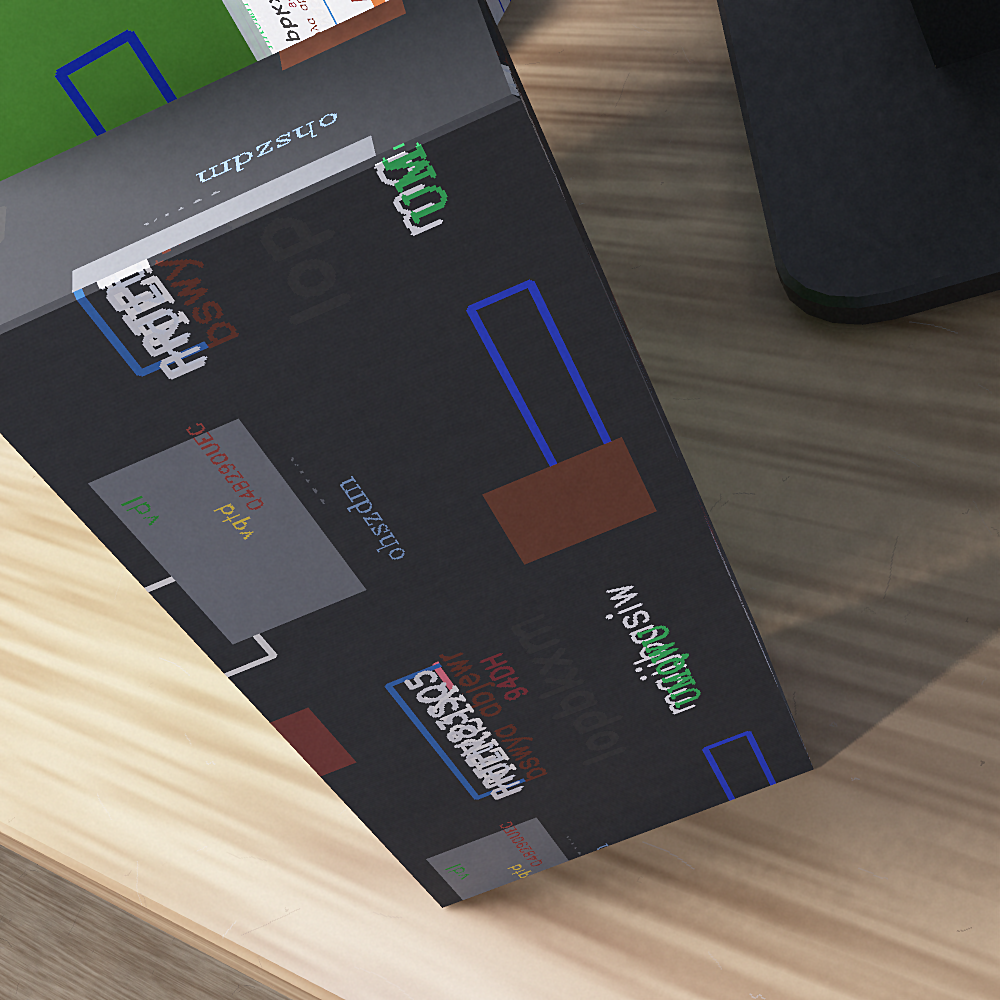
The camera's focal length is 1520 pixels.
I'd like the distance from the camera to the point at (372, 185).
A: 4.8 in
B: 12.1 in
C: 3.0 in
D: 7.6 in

D

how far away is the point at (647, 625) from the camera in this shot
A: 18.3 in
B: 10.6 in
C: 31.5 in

B

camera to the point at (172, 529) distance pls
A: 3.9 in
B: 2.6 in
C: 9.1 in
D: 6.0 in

C

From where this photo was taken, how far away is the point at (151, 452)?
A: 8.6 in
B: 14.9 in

A

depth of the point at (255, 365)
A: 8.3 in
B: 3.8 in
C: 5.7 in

A

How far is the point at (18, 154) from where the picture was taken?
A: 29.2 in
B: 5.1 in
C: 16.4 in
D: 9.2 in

D

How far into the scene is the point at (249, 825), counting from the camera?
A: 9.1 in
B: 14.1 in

B

